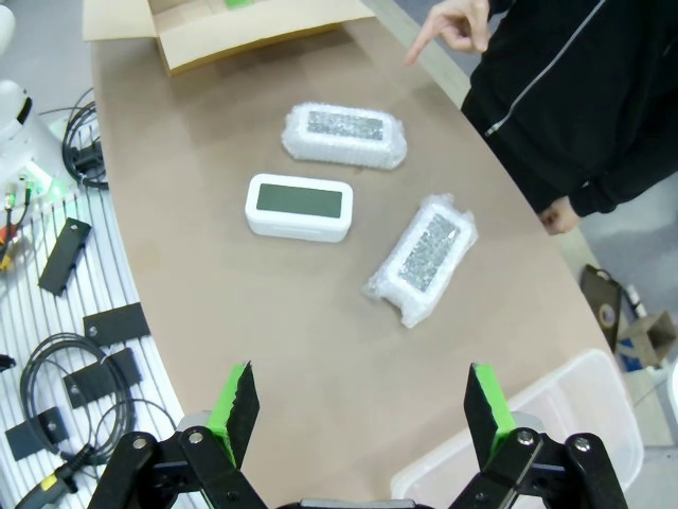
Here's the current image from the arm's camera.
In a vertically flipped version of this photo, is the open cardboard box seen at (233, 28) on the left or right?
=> left
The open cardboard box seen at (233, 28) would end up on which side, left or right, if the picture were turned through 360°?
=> left
